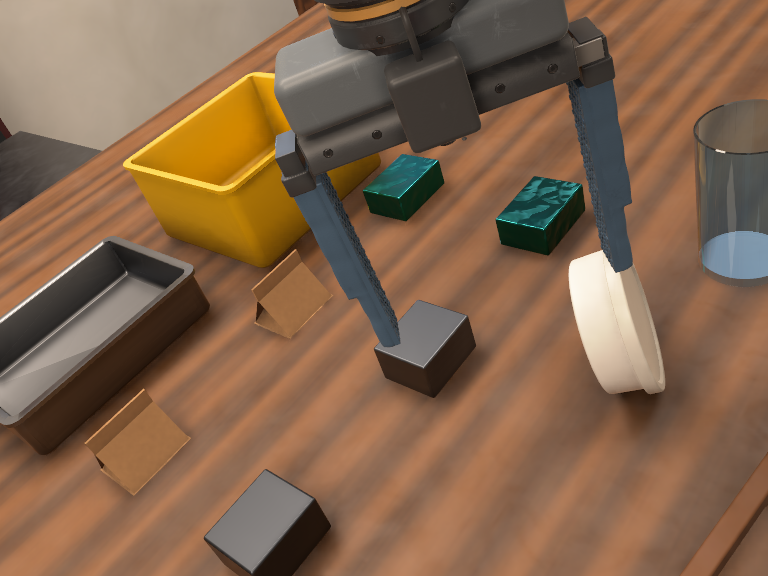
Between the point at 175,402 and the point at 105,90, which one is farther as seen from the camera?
the point at 105,90

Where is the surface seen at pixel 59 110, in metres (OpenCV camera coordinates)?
(-1.207, -0.660, 2.715)

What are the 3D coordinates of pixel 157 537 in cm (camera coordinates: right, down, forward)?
(-16.2, 17.9, 52.2)

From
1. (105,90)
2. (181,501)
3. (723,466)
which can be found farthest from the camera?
(105,90)

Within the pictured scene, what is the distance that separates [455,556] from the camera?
44.9cm

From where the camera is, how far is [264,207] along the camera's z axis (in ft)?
2.33

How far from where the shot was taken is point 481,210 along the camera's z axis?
28.01 inches

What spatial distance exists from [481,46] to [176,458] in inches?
16.15

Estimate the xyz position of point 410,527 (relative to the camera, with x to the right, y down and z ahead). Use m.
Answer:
(0.017, 0.155, 0.472)

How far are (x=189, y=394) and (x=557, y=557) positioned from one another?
34.1 cm

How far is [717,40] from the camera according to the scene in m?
0.83

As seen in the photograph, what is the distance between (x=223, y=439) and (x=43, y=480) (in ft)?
0.52

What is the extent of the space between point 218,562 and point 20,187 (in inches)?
59.98

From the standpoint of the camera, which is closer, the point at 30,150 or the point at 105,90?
the point at 30,150

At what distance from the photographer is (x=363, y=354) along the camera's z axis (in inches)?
23.83

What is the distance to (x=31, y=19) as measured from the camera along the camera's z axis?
2565 millimetres

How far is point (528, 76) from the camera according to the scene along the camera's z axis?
322 millimetres

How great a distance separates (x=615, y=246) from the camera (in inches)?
15.77

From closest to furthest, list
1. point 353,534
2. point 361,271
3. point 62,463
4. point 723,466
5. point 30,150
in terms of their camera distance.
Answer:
point 361,271, point 723,466, point 353,534, point 62,463, point 30,150

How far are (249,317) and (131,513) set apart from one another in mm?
208

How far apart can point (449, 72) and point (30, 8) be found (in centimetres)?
273.8

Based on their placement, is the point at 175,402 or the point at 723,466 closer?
the point at 723,466

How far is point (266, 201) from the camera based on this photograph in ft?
2.33
